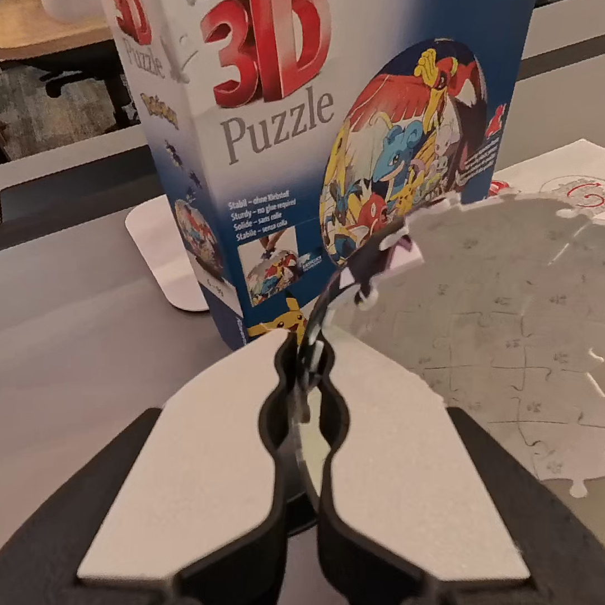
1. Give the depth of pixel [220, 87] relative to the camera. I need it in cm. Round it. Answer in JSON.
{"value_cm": 17}
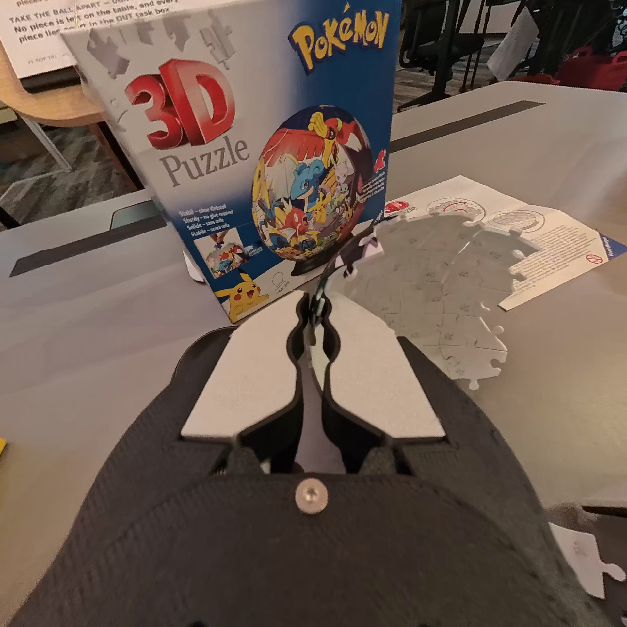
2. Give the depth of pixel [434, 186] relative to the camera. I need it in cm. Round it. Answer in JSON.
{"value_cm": 36}
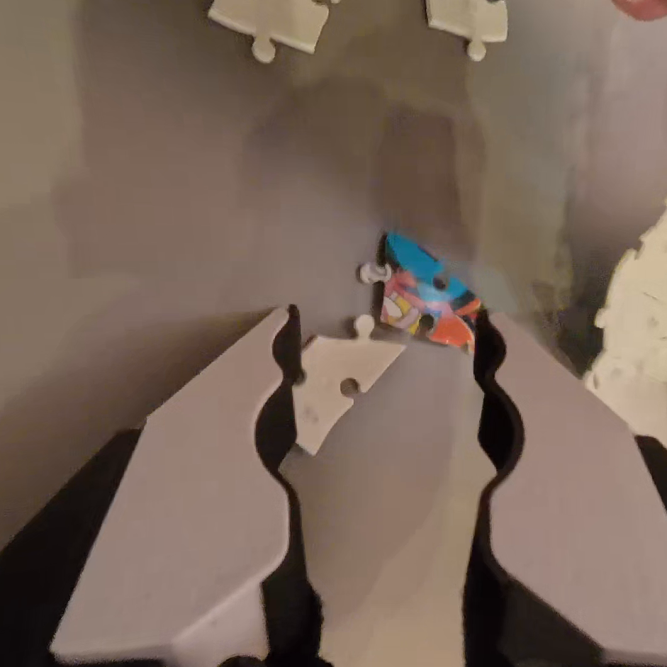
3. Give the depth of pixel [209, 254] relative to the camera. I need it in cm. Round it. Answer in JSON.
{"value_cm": 15}
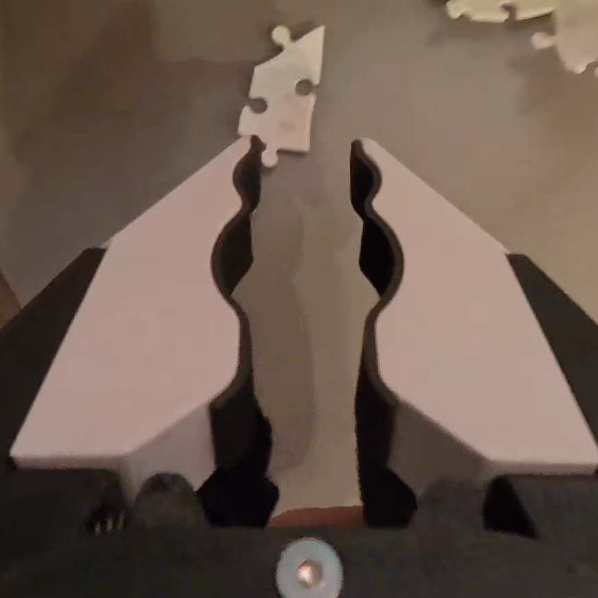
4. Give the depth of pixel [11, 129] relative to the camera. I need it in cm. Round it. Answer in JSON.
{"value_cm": 17}
